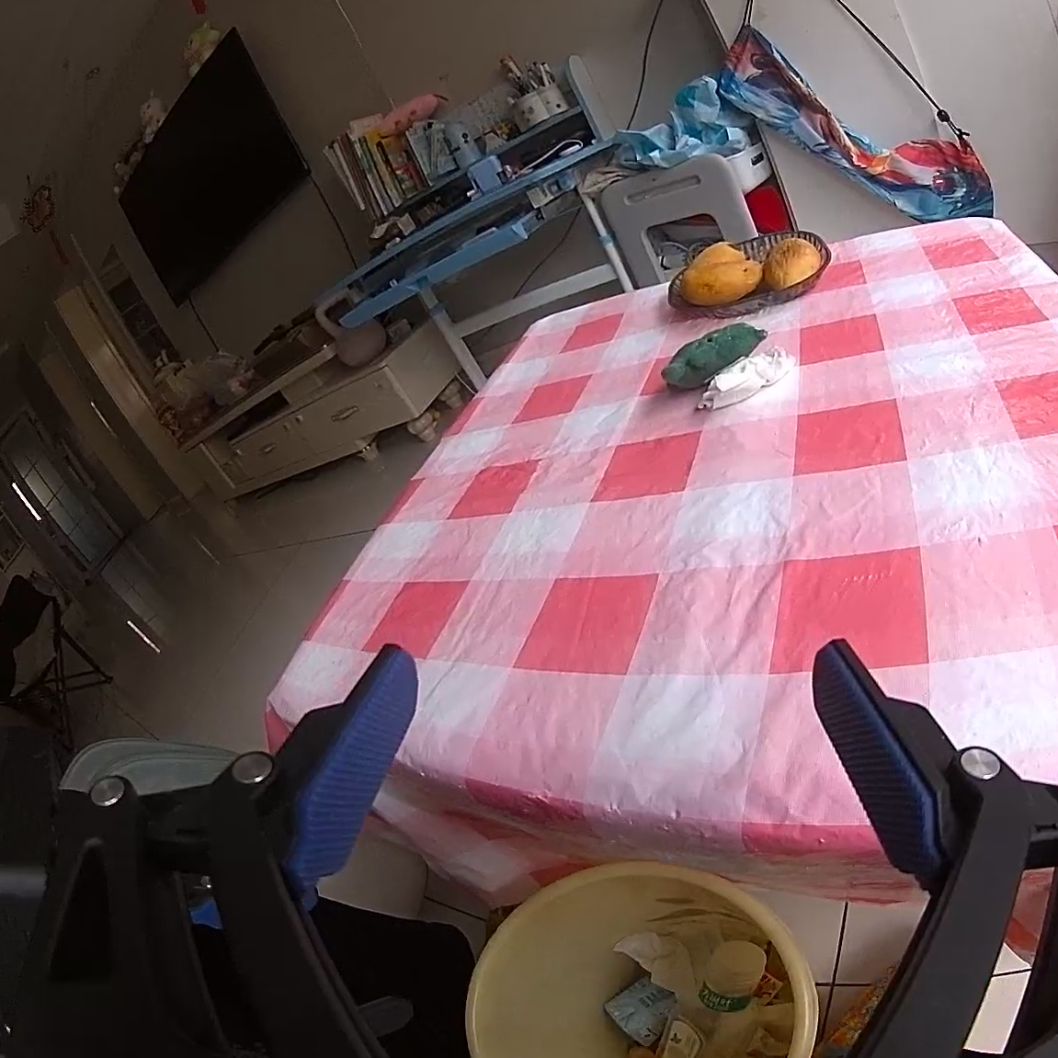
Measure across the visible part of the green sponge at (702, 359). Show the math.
Physical size: about 6.6 cm
Edge pixels: (667, 384), (751, 325)
Size in the image = sqrt((751 - 667)^2 + (384 - 325)^2) = 103 px
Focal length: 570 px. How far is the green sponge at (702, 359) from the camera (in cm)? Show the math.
Depth = focal length * physical size / size in the image = 570 * 6.6 / 103 = 36.5 cm
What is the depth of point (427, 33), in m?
1.161
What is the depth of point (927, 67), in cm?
80.4
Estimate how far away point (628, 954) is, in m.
0.383
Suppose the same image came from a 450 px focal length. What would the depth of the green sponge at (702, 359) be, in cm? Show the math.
Depth = focal length * physical size / size in the image = 450 * 6.6 / 103 = 28.8 cm
